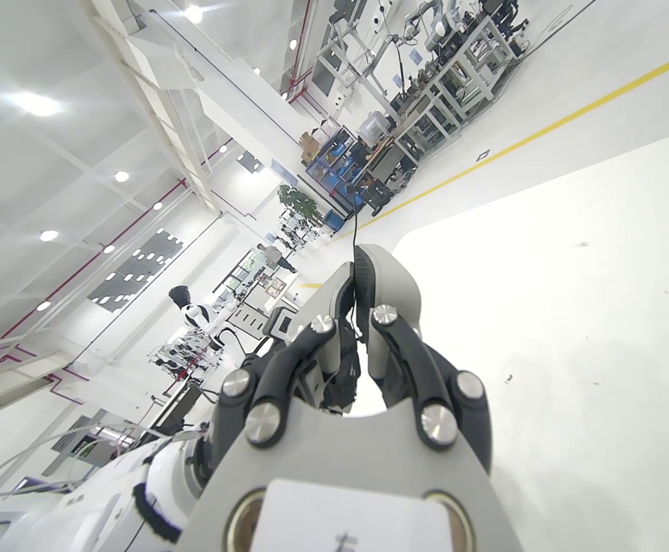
- Work out how far point [252, 458] is from the camera's viewpoint.
- ~6.0cm
- Checking: how far is point [391, 179] from point [415, 250]?
- ~402.0cm
- Of point [391, 179] and point [415, 250], which sits deeper in the scene?
- point [391, 179]
- Kindly provide the distance between point [252, 458] and point [140, 235].
- ~823.0cm
- Under 4cm from the camera, point [413, 338]?
- no
